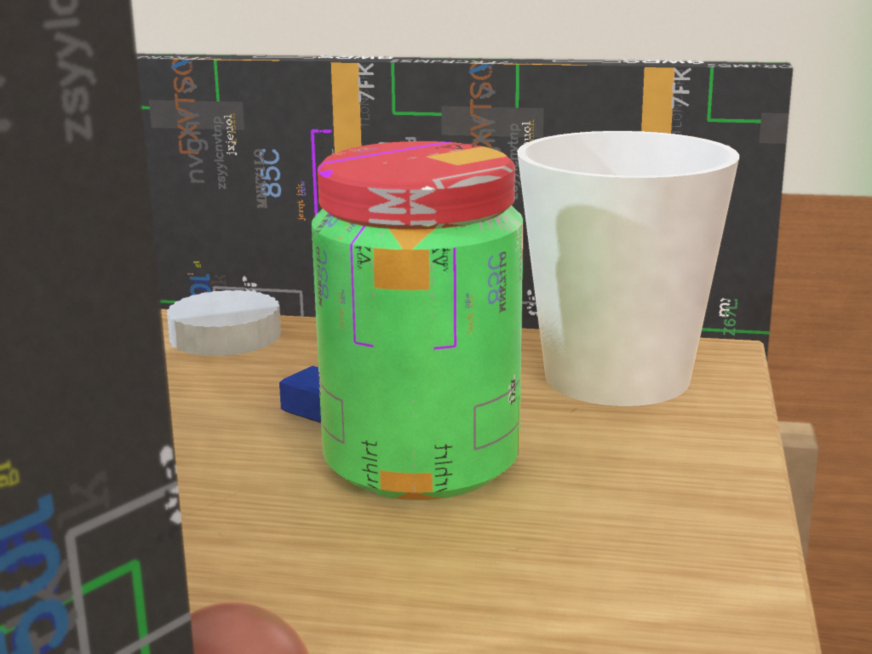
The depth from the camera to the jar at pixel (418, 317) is 37.7 cm.
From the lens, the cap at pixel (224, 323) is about 53.1 cm away.
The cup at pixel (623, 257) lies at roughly 44.6 cm from the camera.
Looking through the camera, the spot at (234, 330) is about 52.8 cm away.
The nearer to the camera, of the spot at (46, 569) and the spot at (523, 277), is the spot at (46, 569).
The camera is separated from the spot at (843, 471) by 241.9 cm.
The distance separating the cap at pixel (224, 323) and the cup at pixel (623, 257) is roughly 18.4 cm.
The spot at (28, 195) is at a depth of 19.4 cm.
